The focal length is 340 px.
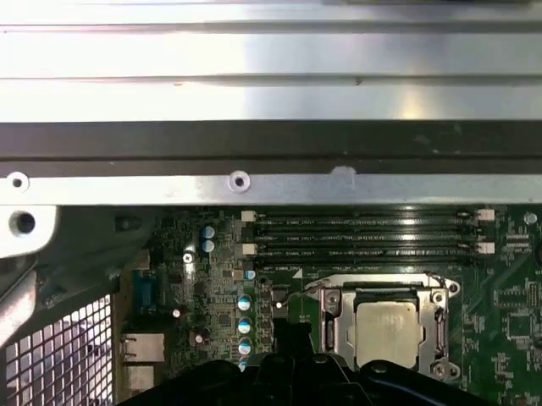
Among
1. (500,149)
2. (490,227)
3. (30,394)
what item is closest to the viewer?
(500,149)

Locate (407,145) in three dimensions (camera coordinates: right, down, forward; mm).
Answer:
(30, -13, 73)

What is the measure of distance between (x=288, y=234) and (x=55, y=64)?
8.35 inches

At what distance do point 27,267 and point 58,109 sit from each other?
0.20 meters

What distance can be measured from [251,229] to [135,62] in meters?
0.16

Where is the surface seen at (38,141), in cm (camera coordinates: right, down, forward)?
(-5.2, -1.5, 7.5)

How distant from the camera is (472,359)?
0.22 metres

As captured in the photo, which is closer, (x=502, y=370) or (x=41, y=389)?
(x=41, y=389)

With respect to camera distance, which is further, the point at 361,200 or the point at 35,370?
the point at 35,370

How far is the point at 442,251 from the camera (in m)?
0.22

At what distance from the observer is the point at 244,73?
24.9 cm

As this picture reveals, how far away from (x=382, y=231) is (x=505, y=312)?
10.0 centimetres

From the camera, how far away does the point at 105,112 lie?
0.819 feet

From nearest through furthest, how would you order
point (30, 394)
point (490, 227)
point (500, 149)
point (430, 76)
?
point (500, 149)
point (30, 394)
point (490, 227)
point (430, 76)

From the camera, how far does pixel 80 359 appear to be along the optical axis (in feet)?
0.51

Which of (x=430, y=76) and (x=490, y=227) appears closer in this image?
(x=490, y=227)

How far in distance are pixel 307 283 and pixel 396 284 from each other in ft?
0.19

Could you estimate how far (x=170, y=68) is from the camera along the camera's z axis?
0.25 metres

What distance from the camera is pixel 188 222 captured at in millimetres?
224

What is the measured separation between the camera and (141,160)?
7.4cm

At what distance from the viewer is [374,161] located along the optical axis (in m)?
0.07

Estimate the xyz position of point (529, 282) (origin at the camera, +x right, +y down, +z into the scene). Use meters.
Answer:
(0.174, 0.050, 0.222)
